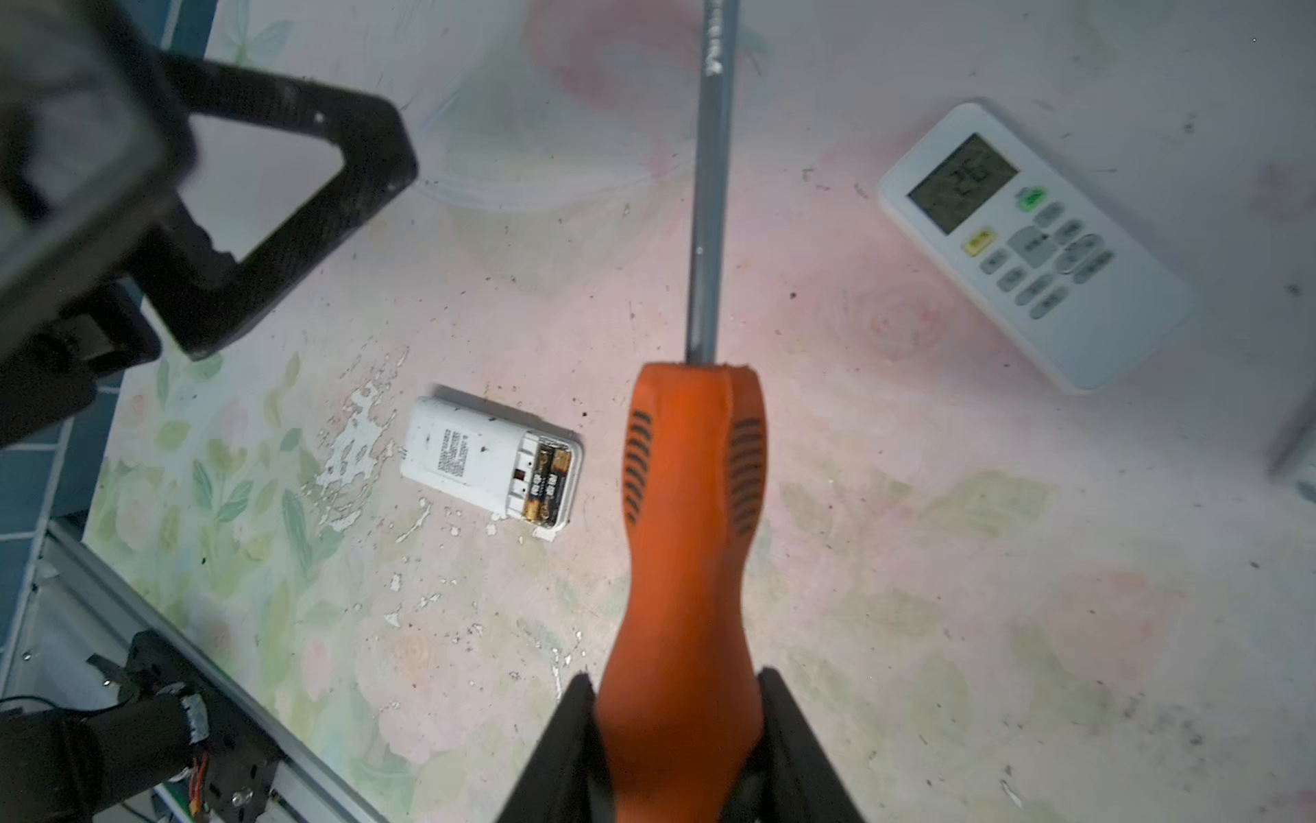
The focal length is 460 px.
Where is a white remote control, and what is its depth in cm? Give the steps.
Pixel: (1071, 287)
Endpoints: (924, 138), (1143, 357)
Span in the image = √((1143 - 924)² + (357 - 138)²) = 310 px
Actual span ≈ 13.0 cm
Depth = focal length · actual span / span in the image = 460 · 13.0 / 310 = 19.3 cm
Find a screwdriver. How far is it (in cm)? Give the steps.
Pixel: (678, 710)
Endpoints: (630, 410), (764, 412)
Span in the image = √((764 - 630)² + (412 - 410)²) = 134 px
Actual span ≈ 2.0 cm
Depth = focal length · actual span / span in the image = 460 · 2.0 / 134 = 6.9 cm
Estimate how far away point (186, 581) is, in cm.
41.6
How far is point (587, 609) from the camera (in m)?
0.285
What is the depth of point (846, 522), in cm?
23.9
